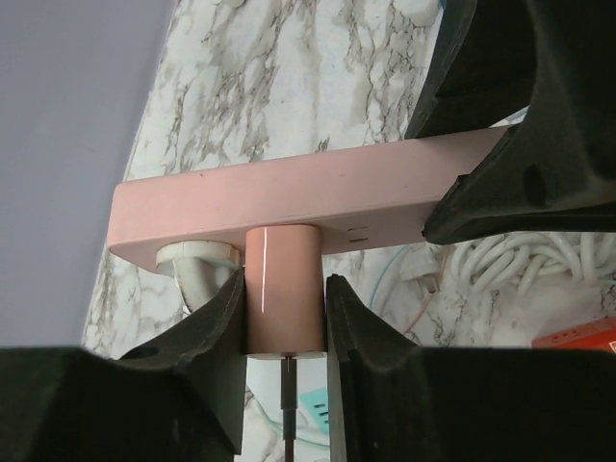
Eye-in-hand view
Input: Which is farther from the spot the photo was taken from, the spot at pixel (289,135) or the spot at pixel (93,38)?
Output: The spot at pixel (93,38).
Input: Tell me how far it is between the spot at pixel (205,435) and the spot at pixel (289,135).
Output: 39.1 centimetres.
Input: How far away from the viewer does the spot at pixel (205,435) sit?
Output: 7.8 centimetres.
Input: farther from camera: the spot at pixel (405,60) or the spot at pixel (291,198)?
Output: The spot at pixel (405,60).
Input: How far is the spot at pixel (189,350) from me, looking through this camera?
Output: 7.6 centimetres.
